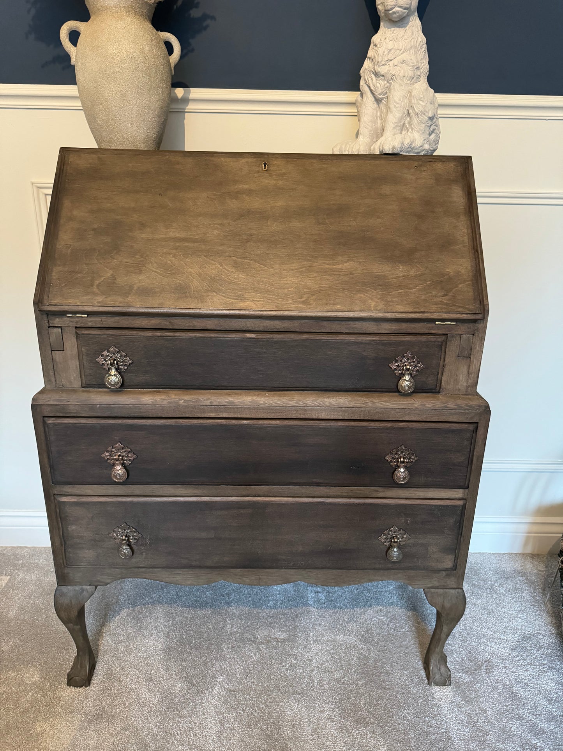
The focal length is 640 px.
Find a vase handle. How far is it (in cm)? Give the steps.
Position in the image: (67, 40)
Edge pixels: (71, 64), (72, 21)
Apparent span = √((72 - 71)² + (64 - 21)²) = 43 px
True span ≈ 8.6 cm
Distance from the camera = focal length · true span / apparent span = 640 · 8.6 / 43 = 128.0 cm
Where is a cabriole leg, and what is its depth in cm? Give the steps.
Position in the image: (76, 631)
Edge pixels: (71, 586), (84, 686)
Apparent span = √((84 - 71)² + (686 - 586)²) = 101 px
True span ≈ 19.9 cm
Distance from the camera = focal length · true span / apparent span = 640 · 19.9 / 101 = 126.1 cm
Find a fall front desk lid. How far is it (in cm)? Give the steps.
Position in the image: (261, 235)
Edge pixels: (47, 231), (479, 239)
Apparent span = √((479 - 47)² + (239 - 231)²) = 432 px
True span ≈ 77.8 cm
Distance from the camera = focal length · true span / apparent span = 640 · 77.8 / 432 = 115.3 cm
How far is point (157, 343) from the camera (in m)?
1.131
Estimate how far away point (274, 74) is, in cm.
147.1
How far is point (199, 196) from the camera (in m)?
1.183
